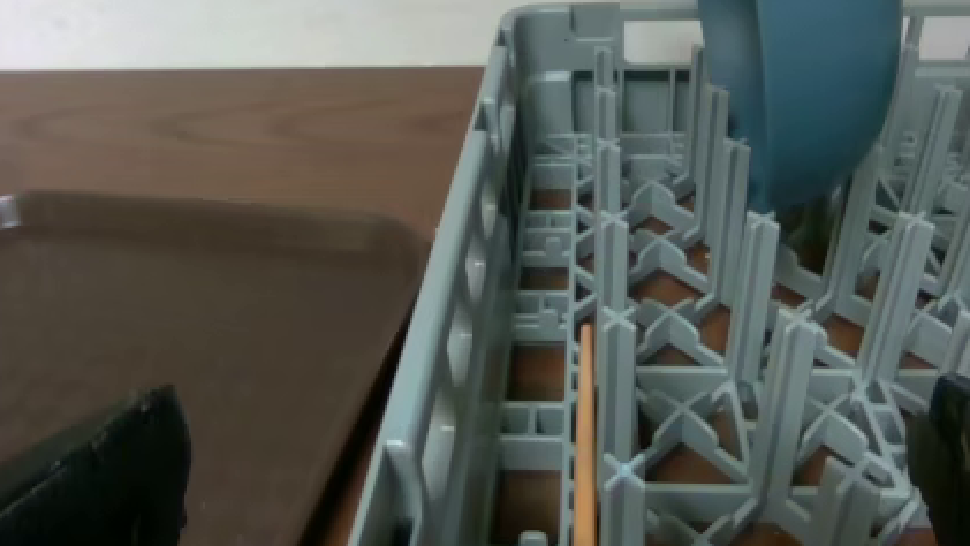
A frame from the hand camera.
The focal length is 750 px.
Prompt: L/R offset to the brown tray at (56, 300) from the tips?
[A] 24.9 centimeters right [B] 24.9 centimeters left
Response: [B] 24.9 centimeters left

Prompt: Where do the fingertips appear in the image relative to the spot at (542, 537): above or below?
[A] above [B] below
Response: [A] above

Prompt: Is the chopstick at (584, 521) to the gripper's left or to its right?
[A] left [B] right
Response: [B] right

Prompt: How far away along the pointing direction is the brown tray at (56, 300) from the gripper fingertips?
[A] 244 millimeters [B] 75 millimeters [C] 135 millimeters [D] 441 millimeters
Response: [A] 244 millimeters

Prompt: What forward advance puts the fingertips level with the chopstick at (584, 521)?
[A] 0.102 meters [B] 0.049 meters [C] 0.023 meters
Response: [A] 0.102 meters

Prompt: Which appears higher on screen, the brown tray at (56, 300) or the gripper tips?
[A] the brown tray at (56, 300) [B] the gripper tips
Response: [A] the brown tray at (56, 300)

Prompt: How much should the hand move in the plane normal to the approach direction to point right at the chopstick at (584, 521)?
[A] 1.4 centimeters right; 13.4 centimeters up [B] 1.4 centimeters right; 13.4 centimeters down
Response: [B] 1.4 centimeters right; 13.4 centimeters down

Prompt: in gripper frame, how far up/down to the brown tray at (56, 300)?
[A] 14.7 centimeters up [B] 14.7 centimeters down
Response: [B] 14.7 centimeters down

